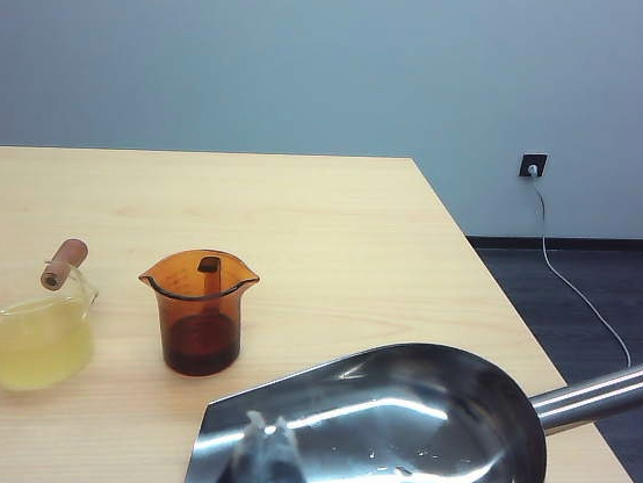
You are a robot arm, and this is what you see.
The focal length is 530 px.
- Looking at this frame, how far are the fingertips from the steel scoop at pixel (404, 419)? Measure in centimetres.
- About 19.9 centimetres
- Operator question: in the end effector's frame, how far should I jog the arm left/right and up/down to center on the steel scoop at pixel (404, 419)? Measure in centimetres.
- Right 5.1 centimetres / down 14.8 centimetres
